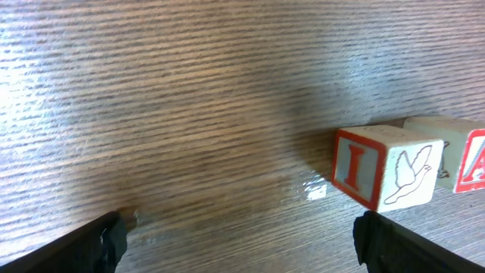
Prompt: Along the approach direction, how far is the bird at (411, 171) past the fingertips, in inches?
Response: The bird at (411, 171) is 0.4 inches ahead.

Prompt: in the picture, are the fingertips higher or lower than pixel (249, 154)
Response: The fingertips are lower in the picture.

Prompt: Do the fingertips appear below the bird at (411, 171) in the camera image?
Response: Yes.

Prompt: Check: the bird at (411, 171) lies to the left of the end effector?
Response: No.

